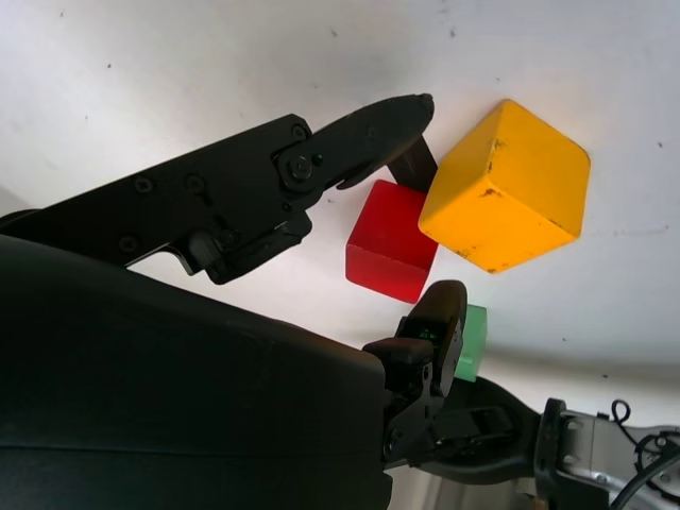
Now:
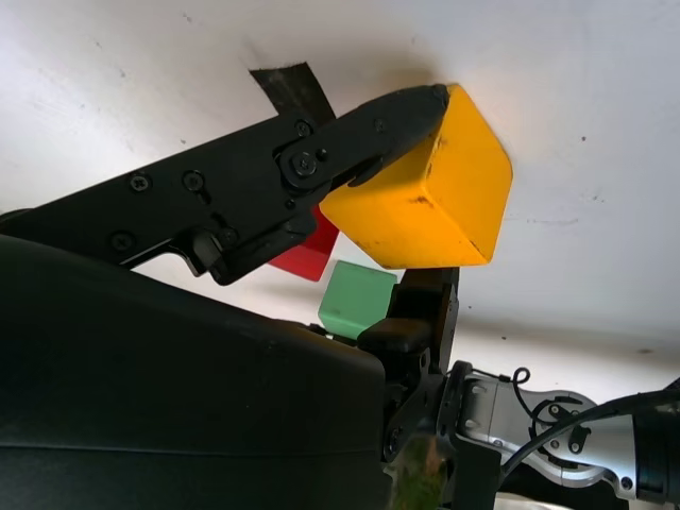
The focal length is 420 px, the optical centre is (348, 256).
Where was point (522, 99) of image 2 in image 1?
[595, 115]
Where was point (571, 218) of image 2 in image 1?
[658, 225]
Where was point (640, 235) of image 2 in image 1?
out of view
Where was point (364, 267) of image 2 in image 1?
hidden
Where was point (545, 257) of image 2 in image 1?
[638, 272]
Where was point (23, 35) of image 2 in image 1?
[189, 116]
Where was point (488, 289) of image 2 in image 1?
[581, 315]
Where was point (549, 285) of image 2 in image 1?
[647, 304]
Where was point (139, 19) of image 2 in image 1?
[278, 91]
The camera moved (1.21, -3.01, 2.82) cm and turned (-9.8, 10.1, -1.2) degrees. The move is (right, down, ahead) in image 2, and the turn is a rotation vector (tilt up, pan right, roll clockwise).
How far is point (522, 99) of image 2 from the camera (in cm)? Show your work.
Same point in image 1: (595, 115)
Lens distortion: small
Corrected for the turn = (595, 115) rotated by (9.8, -10.1, 1.2) degrees = (521, 50)
Parallax in y = 50 - 99 = -49 px
Pixels from centre = 50 - 256 = -206 px
Depth = (focal length × move down - pixels from centre × move ahead) / parallax = (420 × (-3.01) - (-206) × 2.82) / (-49) = (-1264.2 - (-580.92)) / (-49) = -683.28 / (-49) = 13.9 cm
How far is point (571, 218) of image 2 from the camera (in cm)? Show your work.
Same point in image 1: (658, 225)
Lens distortion: small
Corrected for the turn = (658, 225) rotated by (9.8, -10.1, 1.2) degrees = (563, 163)
Parallax in y = 163 - 218 = -55 px
Pixels from centre = 163 - 256 = -93 px
Depth = (focal length × move down - pixels from centre × move ahead) / parallax = (420 × (-3.01) - (-93) × 2.82) / (-55) = (-1264.2 - (-262.26)) / (-55) = -1001.94 / (-55) = 18.2 cm
